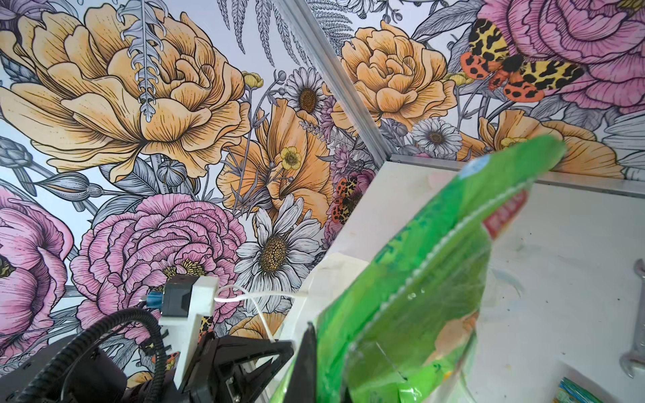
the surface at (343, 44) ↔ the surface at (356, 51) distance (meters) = 0.036
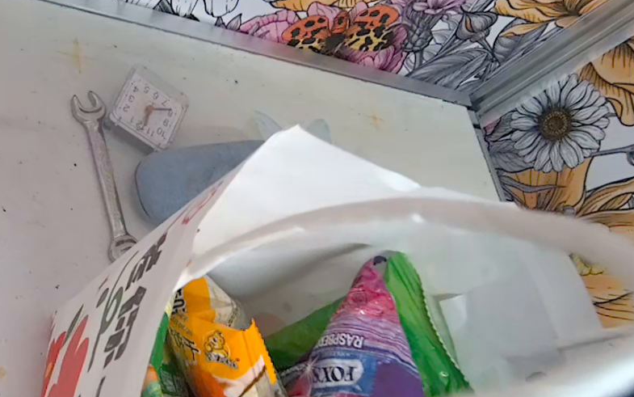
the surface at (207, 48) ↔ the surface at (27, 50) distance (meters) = 0.195
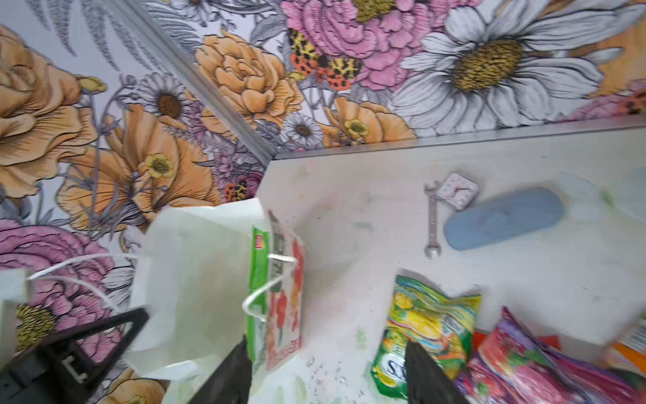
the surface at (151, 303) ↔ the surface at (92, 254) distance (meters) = 0.352
